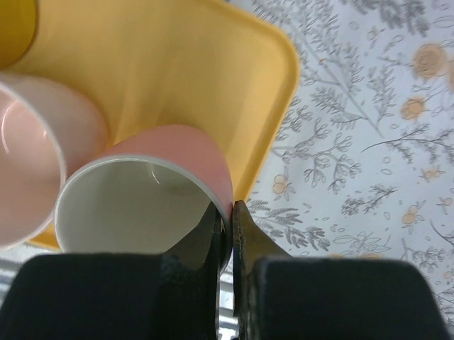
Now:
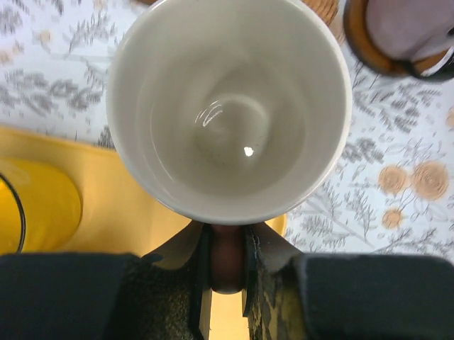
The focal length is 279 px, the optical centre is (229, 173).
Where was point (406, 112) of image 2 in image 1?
out of view
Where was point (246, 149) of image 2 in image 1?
out of view
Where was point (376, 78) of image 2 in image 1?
out of view
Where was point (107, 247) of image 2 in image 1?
[72, 78]
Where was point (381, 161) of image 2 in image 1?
[424, 35]
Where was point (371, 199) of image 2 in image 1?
[397, 81]
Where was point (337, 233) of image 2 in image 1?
[349, 113]
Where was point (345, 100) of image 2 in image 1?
out of view
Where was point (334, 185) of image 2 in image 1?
[361, 54]
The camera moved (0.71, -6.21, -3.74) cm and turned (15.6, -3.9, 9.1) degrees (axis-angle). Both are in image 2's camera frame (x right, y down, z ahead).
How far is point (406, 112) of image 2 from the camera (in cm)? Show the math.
Match in image 1: out of view, so can't triangulate
Estimated depth ≈ 27.5 cm
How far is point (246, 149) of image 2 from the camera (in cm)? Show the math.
Match in image 1: out of view, so can't triangulate
Estimated depth ≈ 15.8 cm
